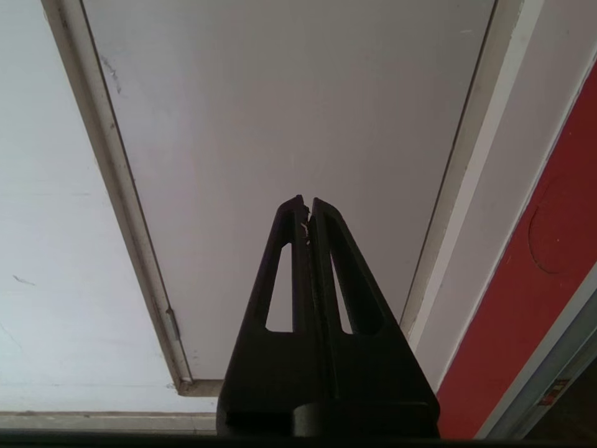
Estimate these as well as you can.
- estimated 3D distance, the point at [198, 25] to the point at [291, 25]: 0.12 meters
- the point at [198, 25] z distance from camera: 0.50 meters
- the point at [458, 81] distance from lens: 0.57 meters
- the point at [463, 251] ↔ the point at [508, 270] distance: 0.07 meters
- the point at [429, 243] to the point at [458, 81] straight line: 0.30 meters
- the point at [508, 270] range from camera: 0.69 meters
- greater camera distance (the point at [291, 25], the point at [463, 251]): the point at [463, 251]
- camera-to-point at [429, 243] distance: 0.75 meters
